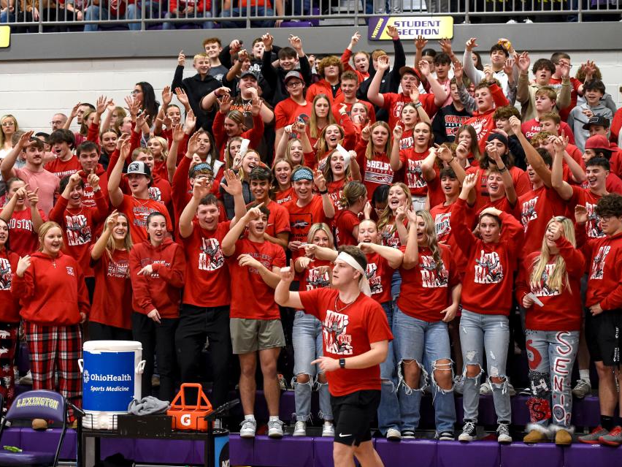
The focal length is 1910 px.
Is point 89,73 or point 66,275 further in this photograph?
point 89,73

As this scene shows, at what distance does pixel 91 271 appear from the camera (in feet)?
60.6

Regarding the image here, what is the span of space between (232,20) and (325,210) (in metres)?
11.0

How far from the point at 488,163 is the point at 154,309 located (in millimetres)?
3377

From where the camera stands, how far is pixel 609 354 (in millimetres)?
15181

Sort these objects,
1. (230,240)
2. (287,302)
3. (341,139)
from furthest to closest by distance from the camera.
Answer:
(341,139)
(230,240)
(287,302)

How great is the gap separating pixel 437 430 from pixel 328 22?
44.8 feet

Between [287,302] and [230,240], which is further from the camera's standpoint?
[230,240]

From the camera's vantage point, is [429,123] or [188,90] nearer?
[429,123]

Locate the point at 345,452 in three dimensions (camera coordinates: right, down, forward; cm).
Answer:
(24, 152, 1326)

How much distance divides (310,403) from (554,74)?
8.54 meters

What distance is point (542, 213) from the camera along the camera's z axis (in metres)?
16.7

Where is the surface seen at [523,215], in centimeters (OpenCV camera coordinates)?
(190, -16, 1699)

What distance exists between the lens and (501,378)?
1545 cm

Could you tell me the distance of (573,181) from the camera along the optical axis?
59.5ft

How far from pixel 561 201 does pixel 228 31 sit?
11.2 meters

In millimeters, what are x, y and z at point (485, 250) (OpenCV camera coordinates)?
(1470, 142, 16085)

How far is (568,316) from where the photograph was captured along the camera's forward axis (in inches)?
608

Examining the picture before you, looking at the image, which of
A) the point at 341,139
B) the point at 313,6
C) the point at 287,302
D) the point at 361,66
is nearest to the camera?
the point at 287,302

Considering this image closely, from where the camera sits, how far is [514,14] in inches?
1046

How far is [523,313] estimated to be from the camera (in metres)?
16.5

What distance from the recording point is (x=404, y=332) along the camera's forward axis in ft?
52.5

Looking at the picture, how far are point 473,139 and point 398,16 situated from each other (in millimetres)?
8345
